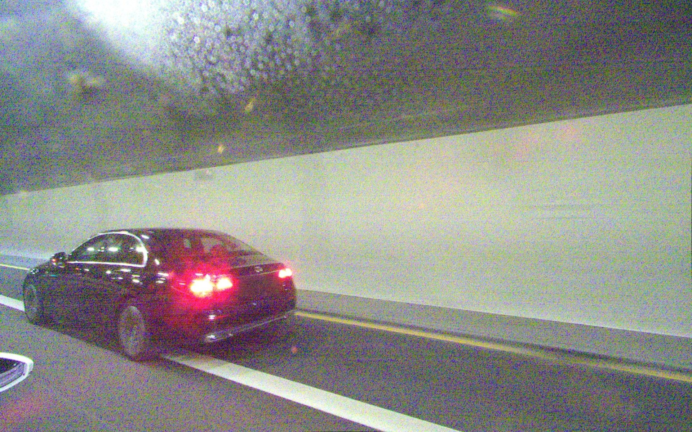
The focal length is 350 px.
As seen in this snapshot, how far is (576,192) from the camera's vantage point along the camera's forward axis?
18.1ft

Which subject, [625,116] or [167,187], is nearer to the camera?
[625,116]

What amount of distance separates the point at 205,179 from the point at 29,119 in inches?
339

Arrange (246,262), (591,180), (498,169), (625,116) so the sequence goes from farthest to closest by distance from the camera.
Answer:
(498,169), (591,180), (625,116), (246,262)

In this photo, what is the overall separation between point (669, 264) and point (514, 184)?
2.29 metres

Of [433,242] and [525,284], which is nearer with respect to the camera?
[525,284]

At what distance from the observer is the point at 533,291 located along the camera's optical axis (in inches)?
223

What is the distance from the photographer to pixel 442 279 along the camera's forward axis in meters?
6.47

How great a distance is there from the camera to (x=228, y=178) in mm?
9533

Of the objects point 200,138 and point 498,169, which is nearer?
point 498,169

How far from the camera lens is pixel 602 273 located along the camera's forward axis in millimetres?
5254

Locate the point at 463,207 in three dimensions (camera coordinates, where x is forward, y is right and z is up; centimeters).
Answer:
(640, 212, 27)

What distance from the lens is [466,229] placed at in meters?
6.37

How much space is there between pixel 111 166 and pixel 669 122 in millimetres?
14700

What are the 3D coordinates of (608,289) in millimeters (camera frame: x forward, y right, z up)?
(5193, 3847, -945)

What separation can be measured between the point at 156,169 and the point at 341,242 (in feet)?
23.1

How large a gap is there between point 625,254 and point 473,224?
218cm

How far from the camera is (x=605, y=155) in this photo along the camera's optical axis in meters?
5.23

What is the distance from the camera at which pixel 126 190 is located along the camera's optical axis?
12.4m

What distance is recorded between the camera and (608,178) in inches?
207

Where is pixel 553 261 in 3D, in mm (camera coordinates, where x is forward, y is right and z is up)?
(5613, 3277, -588)

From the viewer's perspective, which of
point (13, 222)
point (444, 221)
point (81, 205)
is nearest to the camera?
point (444, 221)

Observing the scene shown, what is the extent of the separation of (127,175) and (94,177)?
2.22 metres
